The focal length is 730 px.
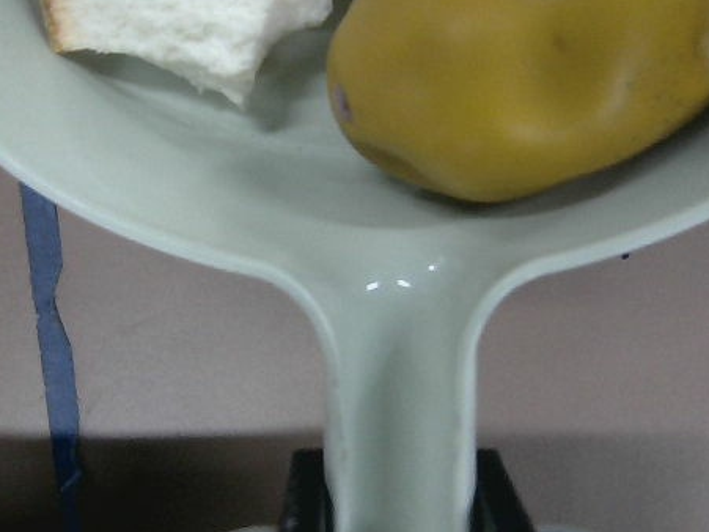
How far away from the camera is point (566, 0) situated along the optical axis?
12.8 centimetres

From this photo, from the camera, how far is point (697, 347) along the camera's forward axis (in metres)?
0.235

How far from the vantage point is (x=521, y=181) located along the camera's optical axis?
143 mm

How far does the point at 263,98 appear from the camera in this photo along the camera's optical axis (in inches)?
7.13

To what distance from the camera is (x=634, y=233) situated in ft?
0.436

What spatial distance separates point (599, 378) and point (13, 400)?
0.190m

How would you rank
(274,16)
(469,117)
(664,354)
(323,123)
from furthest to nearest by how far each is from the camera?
(664,354) → (323,123) → (274,16) → (469,117)

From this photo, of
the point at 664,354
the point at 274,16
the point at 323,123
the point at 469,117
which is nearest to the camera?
the point at 469,117

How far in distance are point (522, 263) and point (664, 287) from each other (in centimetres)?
11.1

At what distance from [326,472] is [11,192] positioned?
0.135 m

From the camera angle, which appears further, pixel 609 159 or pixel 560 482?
pixel 560 482

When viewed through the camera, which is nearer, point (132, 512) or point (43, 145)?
point (43, 145)

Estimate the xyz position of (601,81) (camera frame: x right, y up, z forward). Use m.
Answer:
(0.044, 0.033, 0.131)

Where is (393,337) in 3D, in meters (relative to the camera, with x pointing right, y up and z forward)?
(0.008, -0.014, 0.145)

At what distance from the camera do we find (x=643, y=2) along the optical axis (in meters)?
0.127

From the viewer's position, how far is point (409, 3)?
13.6 centimetres

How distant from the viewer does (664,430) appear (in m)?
0.245

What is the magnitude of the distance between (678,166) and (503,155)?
0.114ft

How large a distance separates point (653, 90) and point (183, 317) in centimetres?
15.3

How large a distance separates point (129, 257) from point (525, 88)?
5.43 inches

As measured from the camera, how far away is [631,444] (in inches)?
9.69

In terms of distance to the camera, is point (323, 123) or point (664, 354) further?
point (664, 354)

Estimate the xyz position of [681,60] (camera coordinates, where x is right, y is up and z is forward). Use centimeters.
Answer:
(5.9, 3.7, 13.2)
